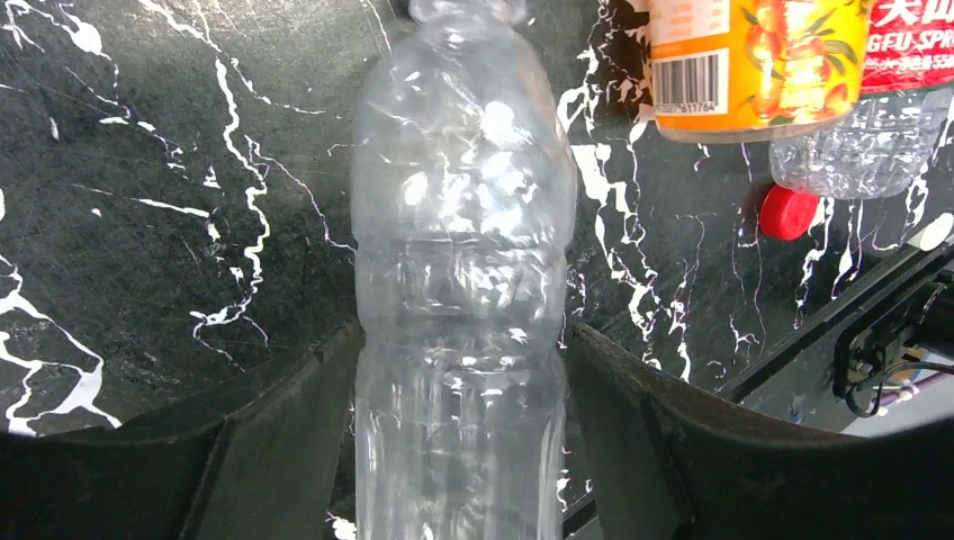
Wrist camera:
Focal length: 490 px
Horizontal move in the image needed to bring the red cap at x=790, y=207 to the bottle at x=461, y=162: left.
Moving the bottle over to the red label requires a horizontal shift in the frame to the right.
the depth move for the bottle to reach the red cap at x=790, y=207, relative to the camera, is farther
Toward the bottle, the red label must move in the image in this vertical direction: down.
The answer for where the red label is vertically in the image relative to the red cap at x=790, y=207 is up.
